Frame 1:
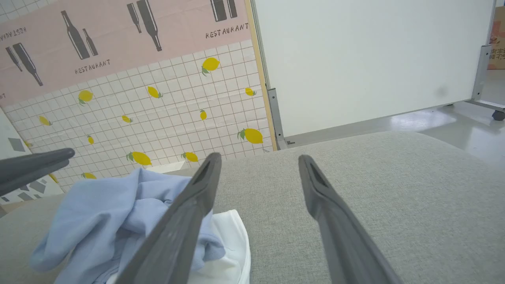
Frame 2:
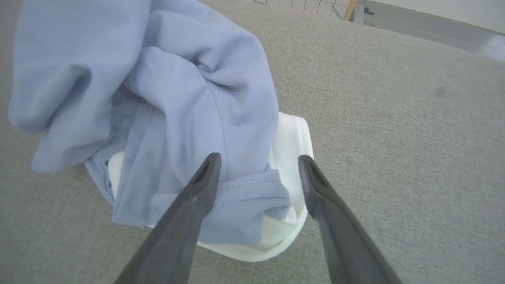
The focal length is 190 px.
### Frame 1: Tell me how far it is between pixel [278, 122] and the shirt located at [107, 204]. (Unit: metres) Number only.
0.909

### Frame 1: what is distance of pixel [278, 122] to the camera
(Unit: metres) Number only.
1.061

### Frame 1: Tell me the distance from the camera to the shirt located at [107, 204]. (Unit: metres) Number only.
0.225

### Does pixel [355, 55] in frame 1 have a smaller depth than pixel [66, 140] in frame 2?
No

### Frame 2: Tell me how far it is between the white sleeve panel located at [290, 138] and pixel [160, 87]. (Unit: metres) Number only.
0.093

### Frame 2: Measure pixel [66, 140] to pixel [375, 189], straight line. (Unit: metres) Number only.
0.217

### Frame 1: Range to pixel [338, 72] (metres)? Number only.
0.986

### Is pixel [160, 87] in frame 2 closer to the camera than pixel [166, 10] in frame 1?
Yes

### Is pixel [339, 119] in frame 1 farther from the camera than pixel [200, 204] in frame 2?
Yes

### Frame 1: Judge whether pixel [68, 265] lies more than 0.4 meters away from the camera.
No

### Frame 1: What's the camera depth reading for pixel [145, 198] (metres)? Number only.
0.244

